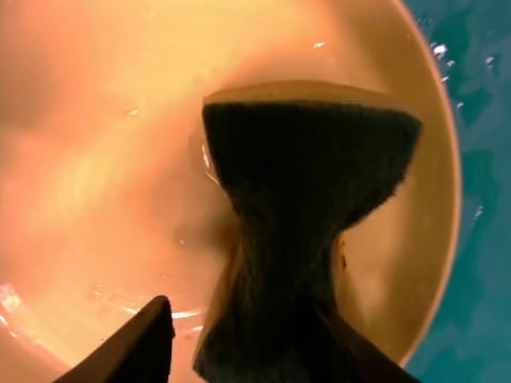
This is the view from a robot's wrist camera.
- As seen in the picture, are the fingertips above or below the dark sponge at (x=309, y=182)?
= below
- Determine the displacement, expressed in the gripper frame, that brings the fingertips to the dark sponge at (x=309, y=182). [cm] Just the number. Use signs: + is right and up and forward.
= 2, 4, 1
